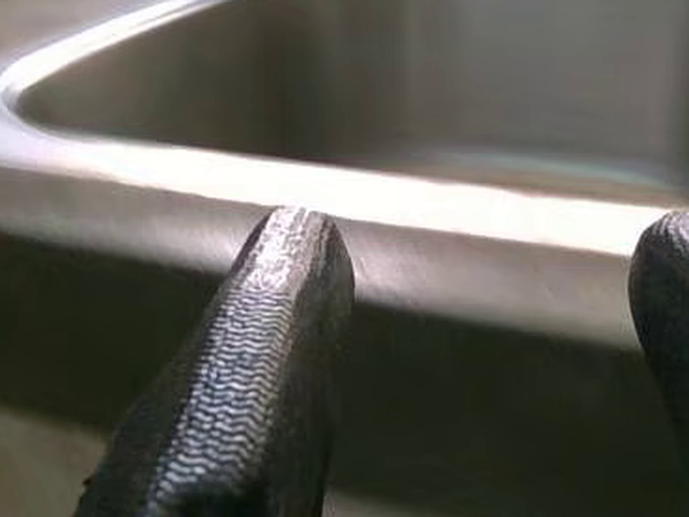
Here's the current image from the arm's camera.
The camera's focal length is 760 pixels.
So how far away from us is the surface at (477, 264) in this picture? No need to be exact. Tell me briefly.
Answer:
Maybe 0.19 metres.
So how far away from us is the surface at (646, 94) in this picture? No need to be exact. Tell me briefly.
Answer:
Maybe 0.59 metres.
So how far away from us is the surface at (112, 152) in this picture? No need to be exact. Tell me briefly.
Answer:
Maybe 0.27 metres.
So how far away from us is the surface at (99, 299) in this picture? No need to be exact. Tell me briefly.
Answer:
Maybe 0.22 metres.
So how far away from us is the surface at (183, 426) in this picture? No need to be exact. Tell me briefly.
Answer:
Maybe 0.06 metres.
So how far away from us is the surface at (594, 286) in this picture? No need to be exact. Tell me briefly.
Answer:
Maybe 0.17 metres.
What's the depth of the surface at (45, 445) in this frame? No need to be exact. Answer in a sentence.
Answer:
I'd estimate 0.31 metres.
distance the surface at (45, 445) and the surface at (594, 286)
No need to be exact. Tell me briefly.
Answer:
Around 0.22 metres.
